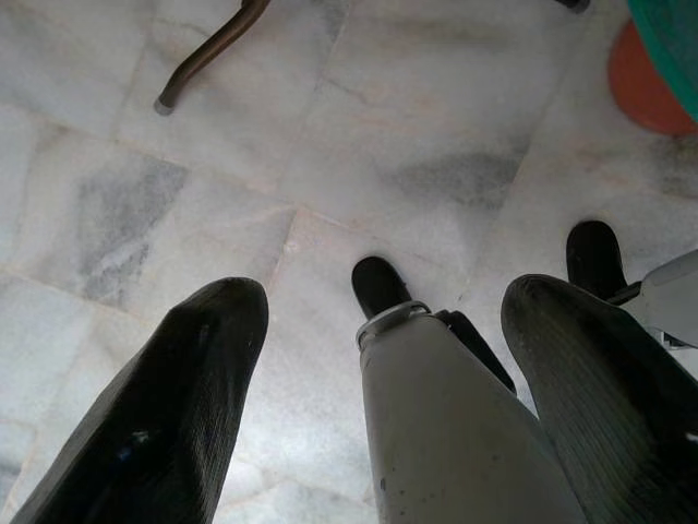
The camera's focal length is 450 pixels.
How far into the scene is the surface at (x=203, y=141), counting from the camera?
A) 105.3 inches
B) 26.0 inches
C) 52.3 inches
B
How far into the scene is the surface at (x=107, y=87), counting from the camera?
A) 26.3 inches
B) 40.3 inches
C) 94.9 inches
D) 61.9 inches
A
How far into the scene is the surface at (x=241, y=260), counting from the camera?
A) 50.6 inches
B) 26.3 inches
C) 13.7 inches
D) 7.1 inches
B
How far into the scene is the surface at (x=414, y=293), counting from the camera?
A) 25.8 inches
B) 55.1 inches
A
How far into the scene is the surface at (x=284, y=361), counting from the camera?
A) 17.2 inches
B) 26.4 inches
B
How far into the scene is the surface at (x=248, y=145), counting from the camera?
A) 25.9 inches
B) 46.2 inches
A
